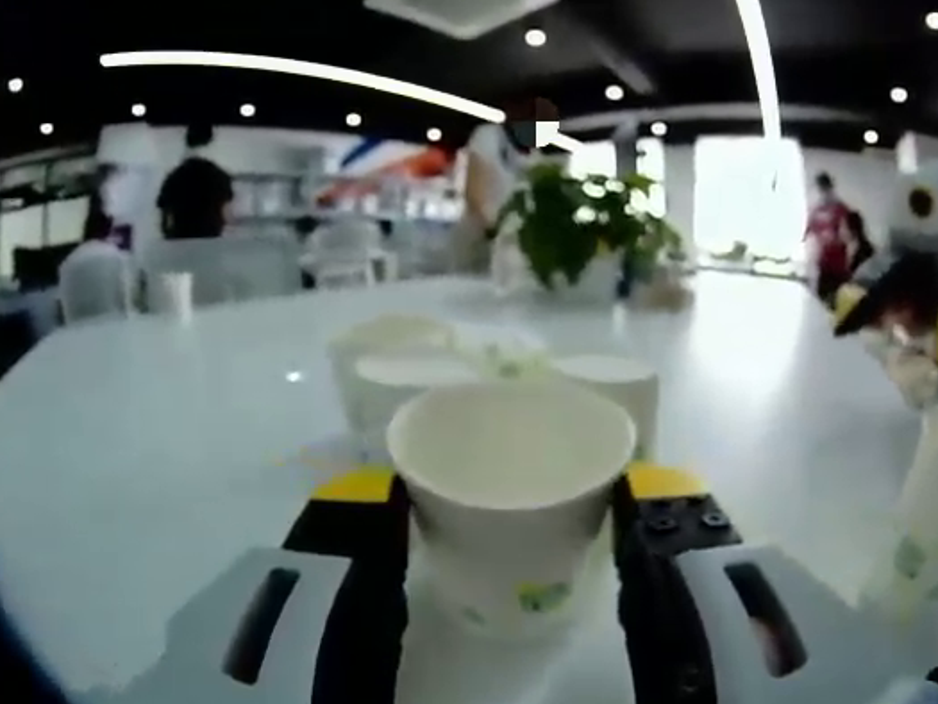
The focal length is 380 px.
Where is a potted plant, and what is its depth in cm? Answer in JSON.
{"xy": [586, 233], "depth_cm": 69.8}
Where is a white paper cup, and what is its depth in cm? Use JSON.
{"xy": [642, 401], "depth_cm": 14.5}
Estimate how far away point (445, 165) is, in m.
5.79
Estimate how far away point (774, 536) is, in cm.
13.1
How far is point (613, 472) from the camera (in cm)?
8.7
